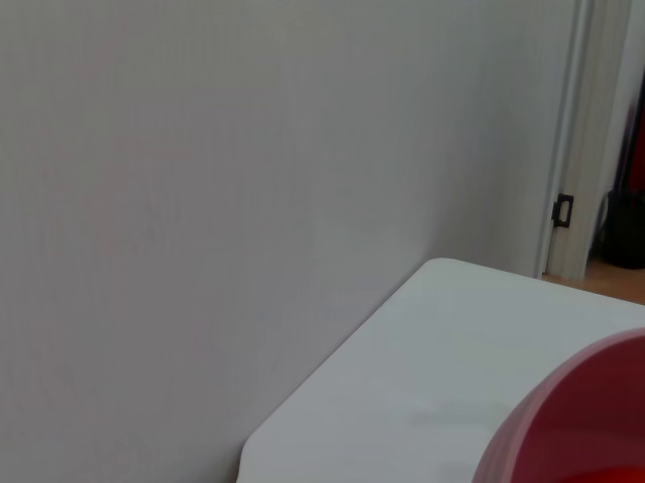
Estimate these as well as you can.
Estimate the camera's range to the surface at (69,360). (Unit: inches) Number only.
12.7
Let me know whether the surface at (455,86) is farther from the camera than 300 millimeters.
Yes.
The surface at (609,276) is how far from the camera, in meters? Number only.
2.273
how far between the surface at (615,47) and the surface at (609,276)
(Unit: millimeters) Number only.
841
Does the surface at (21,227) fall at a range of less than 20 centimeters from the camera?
No.
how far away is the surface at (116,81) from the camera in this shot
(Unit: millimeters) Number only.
312
